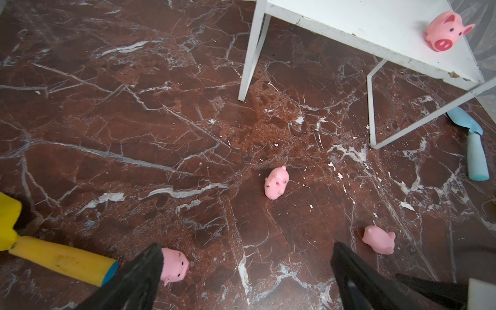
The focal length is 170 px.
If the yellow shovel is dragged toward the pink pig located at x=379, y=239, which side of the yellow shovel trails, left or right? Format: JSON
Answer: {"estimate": "left"}
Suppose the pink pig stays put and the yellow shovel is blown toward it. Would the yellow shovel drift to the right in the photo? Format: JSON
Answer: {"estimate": "yes"}
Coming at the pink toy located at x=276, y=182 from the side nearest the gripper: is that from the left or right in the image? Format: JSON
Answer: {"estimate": "left"}
